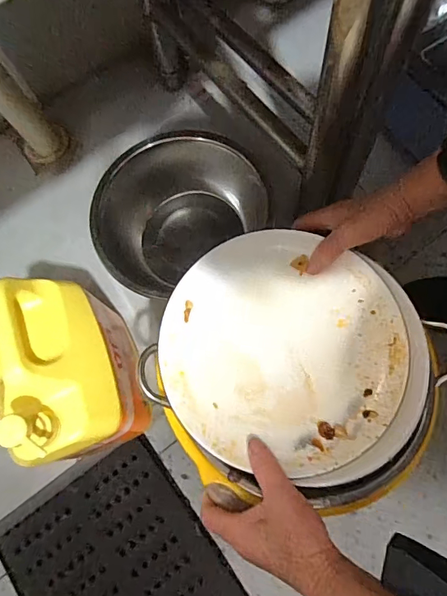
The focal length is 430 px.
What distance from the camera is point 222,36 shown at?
0.601m

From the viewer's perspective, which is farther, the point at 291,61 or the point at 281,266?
the point at 291,61

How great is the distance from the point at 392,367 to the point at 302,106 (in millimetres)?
362

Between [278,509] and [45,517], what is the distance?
0.568 metres

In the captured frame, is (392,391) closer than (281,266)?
Yes

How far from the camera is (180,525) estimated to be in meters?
0.741

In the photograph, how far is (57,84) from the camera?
0.748 m

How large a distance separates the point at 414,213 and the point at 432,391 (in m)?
0.178

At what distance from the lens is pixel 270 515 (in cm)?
37.0

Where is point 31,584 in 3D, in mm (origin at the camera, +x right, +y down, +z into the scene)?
(-319, 476, 738)

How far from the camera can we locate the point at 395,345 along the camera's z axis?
432 mm

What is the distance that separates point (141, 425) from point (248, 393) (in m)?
0.237

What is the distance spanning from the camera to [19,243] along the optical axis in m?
0.722

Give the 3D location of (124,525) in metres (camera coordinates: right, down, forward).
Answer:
(-0.169, 0.387, 0.752)

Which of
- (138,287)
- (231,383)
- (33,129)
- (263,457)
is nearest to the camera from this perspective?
(263,457)

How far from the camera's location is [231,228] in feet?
2.403

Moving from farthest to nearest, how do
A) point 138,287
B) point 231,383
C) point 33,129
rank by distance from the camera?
point 33,129
point 138,287
point 231,383

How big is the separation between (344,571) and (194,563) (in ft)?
1.565

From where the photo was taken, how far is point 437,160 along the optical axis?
38.8cm

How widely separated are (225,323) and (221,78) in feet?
1.167

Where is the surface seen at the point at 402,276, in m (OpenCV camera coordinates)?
(0.335, -0.040, 0.801)

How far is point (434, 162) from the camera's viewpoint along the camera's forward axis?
39.3cm

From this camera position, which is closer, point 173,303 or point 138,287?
point 173,303
